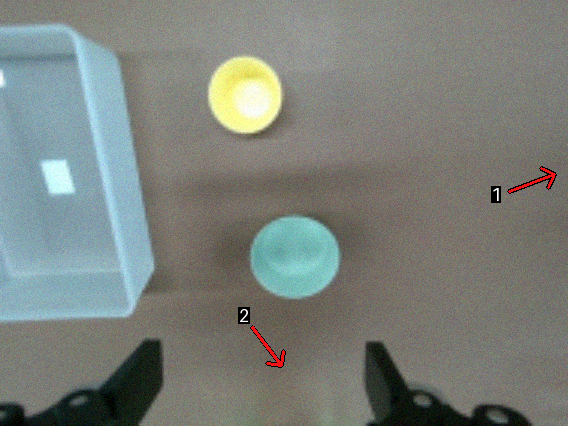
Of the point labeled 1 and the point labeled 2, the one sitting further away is the point labeled 2.
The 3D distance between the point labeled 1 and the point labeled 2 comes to 50 cm.
